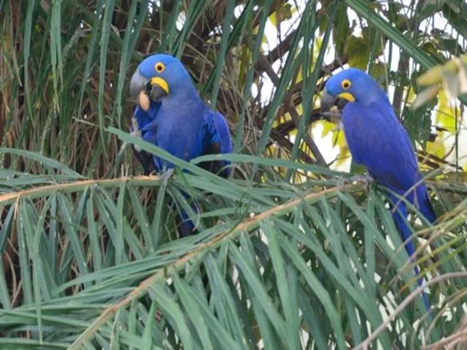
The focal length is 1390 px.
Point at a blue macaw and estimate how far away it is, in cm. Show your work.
Location: (380, 145)
Edges: (343, 71), (428, 309)
Size in the image = √((428 - 343)² + (309 - 71)²) = 253 px
Actual size ≈ 84.0 cm
Distance from the camera = focal length × actual size / size in the image = 1390 × 84.0 / 253 = 461.5 cm
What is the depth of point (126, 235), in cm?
372.7
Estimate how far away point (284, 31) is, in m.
5.40
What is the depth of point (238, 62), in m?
5.16
